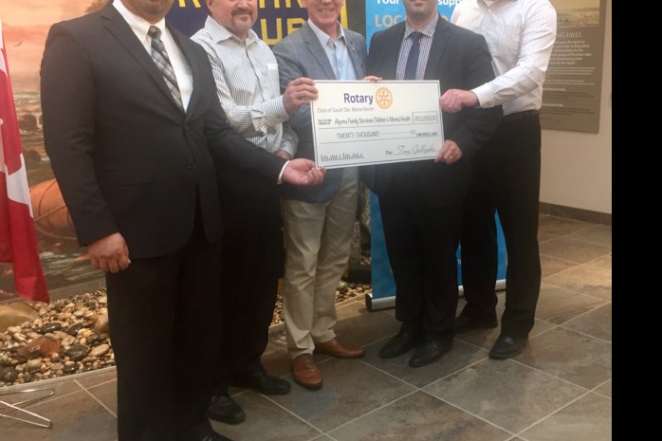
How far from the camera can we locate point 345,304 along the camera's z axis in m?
4.06

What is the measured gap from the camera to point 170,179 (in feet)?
6.56

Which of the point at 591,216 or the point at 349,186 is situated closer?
the point at 349,186

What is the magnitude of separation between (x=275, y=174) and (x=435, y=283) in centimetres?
104

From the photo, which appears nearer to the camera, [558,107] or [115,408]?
[115,408]

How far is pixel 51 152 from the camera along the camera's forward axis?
1.83m

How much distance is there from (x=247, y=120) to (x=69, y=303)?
2.02 metres

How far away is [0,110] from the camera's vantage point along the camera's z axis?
246 centimetres

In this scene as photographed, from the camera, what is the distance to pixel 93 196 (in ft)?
6.06

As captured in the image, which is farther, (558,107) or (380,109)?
(558,107)

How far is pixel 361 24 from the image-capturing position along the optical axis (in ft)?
14.1

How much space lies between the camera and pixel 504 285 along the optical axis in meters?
4.30

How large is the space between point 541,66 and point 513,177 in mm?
515

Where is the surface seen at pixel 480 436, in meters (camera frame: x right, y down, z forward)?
(0.57, 0.83, 2.53)

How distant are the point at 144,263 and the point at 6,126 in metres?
0.96

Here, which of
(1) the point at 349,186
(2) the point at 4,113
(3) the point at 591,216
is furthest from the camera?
(3) the point at 591,216

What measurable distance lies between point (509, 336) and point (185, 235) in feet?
6.21

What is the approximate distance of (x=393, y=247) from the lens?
3153mm

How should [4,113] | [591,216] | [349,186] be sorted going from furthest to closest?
1. [591,216]
2. [349,186]
3. [4,113]

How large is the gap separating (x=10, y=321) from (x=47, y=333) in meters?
0.23

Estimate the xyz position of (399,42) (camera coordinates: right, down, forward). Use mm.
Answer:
(312, -810, 2971)

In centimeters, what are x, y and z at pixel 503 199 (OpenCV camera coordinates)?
(83, -10, 317)

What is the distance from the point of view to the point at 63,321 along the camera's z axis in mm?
3738
